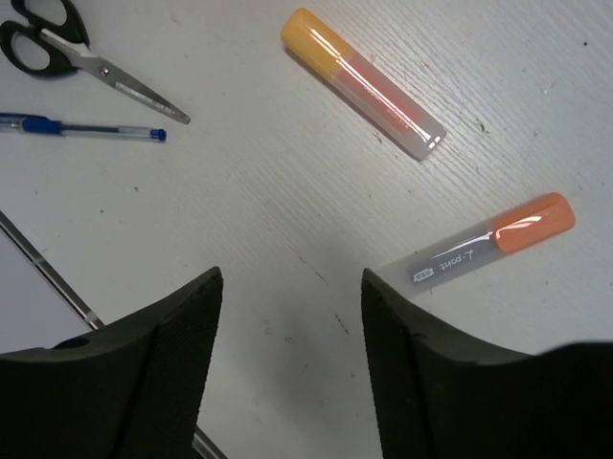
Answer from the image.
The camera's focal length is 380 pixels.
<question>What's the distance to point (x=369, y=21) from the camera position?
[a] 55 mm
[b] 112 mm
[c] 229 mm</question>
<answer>[c]</answer>
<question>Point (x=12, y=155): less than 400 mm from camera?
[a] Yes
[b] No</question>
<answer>[a]</answer>
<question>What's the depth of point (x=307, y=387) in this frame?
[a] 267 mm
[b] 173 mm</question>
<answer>[a]</answer>
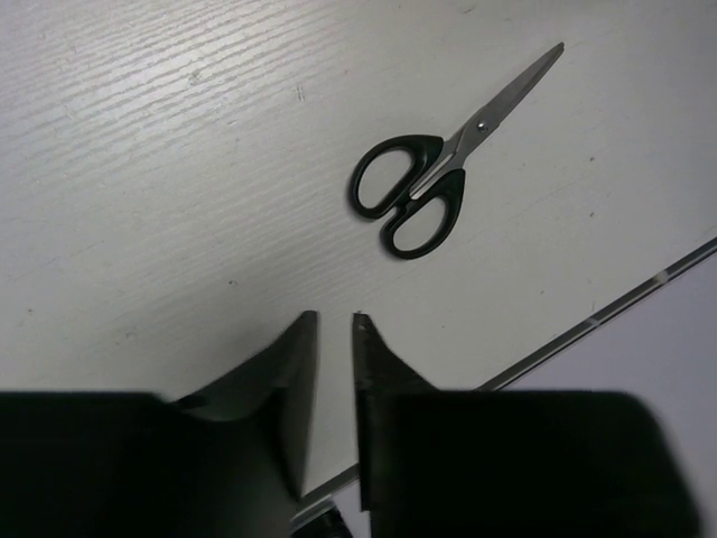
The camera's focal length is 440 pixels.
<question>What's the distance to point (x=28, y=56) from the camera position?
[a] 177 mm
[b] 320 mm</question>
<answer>[a]</answer>
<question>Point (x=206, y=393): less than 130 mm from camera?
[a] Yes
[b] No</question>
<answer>[a]</answer>
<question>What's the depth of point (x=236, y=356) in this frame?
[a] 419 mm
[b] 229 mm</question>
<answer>[b]</answer>
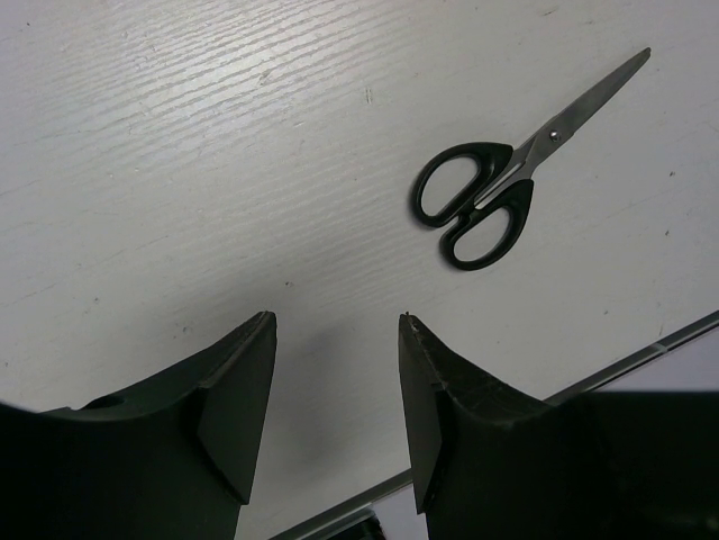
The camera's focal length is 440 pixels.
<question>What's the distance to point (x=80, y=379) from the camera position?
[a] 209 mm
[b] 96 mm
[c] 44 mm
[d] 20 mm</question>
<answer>[a]</answer>
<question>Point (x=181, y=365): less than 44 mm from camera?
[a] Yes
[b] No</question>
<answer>[b]</answer>
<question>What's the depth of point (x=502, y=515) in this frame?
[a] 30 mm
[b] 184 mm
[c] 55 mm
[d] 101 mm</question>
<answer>[c]</answer>
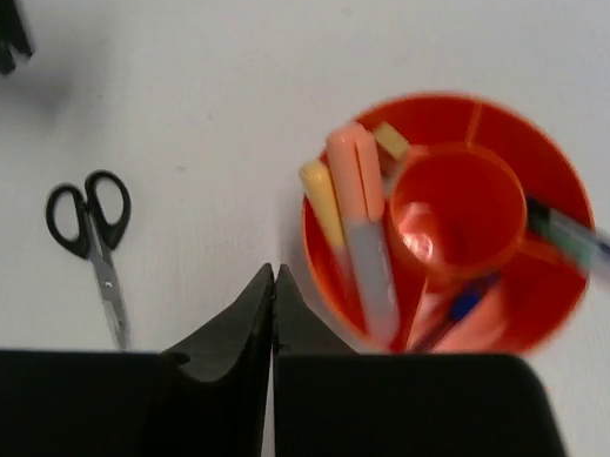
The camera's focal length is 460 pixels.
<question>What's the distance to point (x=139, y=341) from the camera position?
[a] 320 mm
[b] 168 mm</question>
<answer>[a]</answer>
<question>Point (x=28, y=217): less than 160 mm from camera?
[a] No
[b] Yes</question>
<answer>[a]</answer>
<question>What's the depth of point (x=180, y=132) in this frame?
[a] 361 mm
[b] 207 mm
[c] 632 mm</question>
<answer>[a]</answer>
